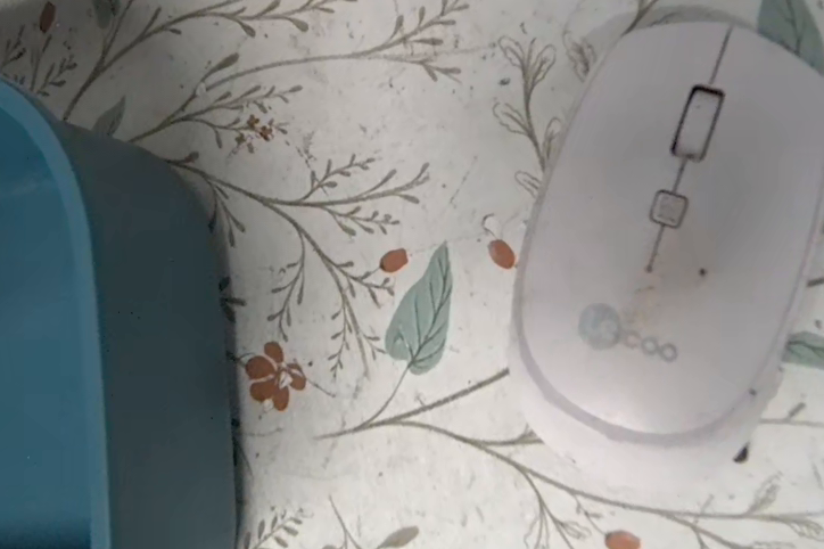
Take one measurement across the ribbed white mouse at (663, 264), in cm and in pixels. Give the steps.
Physical size ≈ 9.7 cm
Endpoints: (606, 476), (729, 26)
Size in the image = √((729 - 606)² + (476 - 26)²) = 467 px
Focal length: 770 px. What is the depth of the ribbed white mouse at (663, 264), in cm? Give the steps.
Distance = focal length · physical size / size in the image = 770 · 9.7 / 467 = 16.0 cm
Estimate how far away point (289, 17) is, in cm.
23.1
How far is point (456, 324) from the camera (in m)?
0.206
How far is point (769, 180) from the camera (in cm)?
15.9
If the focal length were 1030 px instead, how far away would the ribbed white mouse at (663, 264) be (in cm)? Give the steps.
Distance = focal length · physical size / size in the image = 1030 · 9.7 / 467 = 21.4 cm
